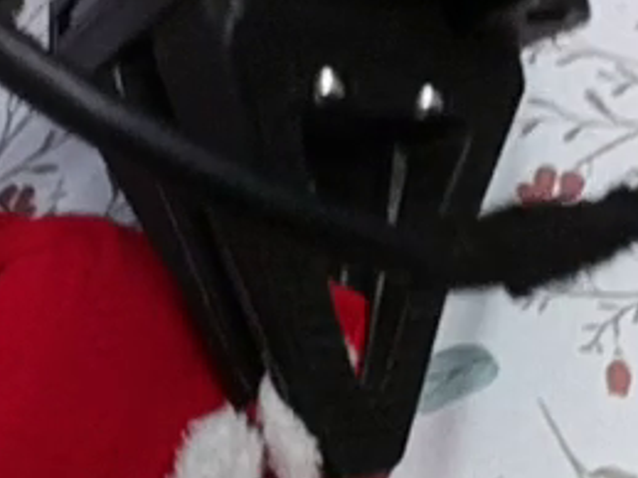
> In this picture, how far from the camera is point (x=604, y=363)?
0.162 m, roughly.
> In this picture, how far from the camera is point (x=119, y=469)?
0.138 m, roughly.
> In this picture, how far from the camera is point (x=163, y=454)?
0.138 m, roughly.
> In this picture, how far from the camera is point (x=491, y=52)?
0.145 m, roughly.
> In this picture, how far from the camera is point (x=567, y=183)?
0.192 m, roughly.
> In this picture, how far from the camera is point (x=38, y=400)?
0.147 m, roughly.
